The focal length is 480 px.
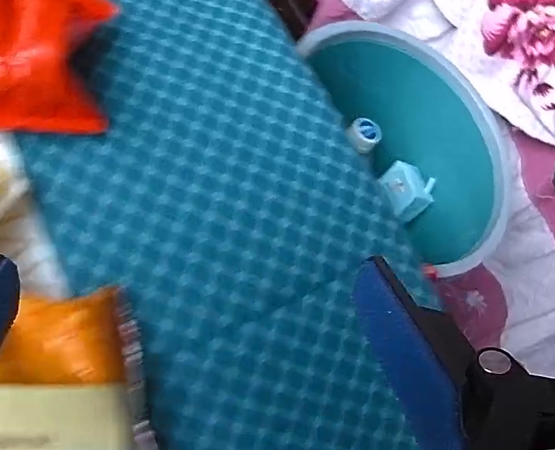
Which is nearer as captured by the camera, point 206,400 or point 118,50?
point 206,400

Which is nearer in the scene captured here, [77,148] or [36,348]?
[36,348]

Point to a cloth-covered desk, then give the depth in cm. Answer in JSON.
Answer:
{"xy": [236, 177], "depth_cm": 24.6}

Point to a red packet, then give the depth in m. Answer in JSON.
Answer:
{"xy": [33, 53], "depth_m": 0.183}

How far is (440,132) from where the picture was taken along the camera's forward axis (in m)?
0.473

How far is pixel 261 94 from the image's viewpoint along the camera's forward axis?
26.9 centimetres

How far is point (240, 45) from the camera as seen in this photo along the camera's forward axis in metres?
0.276

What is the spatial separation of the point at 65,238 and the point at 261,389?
0.115 m

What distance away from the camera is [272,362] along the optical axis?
22.1 cm

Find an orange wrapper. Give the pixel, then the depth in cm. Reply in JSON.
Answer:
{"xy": [64, 333], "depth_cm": 16.5}

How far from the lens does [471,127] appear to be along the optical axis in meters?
0.442

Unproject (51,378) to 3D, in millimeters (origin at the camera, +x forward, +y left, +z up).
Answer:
(156, 79, -60)

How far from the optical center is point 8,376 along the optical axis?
0.147 metres

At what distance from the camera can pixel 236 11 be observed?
0.283 meters

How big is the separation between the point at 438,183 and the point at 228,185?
32.2 centimetres

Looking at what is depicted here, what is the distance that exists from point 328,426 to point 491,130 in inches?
12.81

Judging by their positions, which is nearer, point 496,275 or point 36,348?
point 36,348

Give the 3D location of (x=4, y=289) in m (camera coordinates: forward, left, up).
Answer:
(0.098, 0.062, -0.017)

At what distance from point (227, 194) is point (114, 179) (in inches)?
2.27

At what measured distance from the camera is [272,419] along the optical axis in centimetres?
21.3
